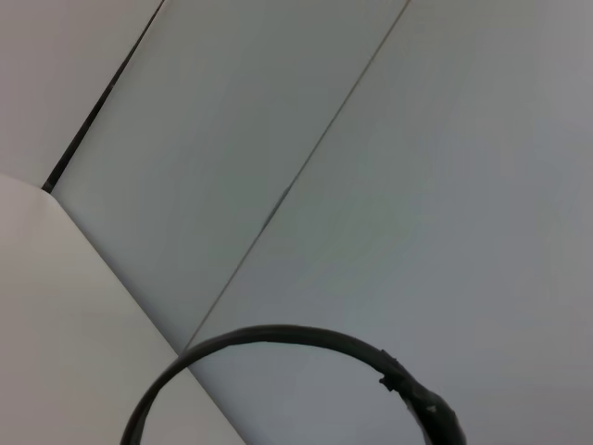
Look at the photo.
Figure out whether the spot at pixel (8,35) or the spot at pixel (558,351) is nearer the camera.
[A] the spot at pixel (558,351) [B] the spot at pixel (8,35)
[A]
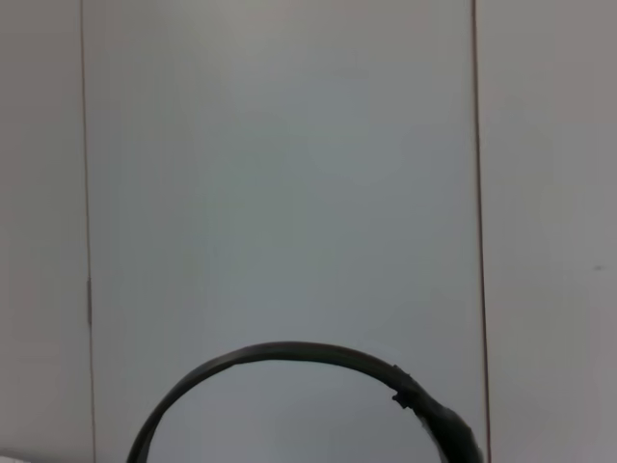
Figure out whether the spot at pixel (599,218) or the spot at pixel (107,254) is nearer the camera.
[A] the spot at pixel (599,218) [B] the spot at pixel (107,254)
[A]
